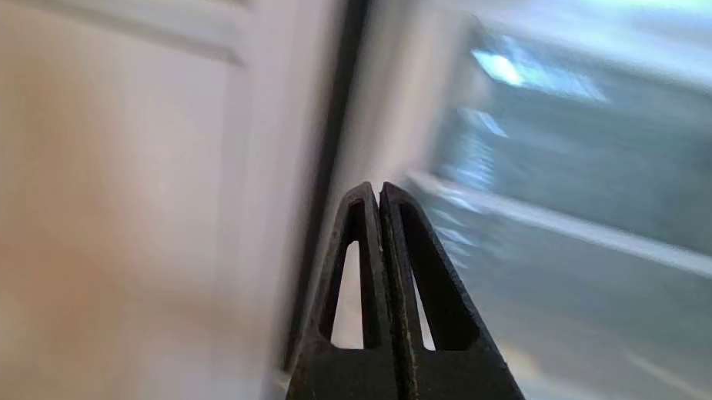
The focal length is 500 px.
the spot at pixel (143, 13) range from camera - 0.403 m
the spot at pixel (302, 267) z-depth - 0.502 m
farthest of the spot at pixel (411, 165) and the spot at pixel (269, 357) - The spot at pixel (269, 357)
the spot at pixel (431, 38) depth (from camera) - 0.383 m
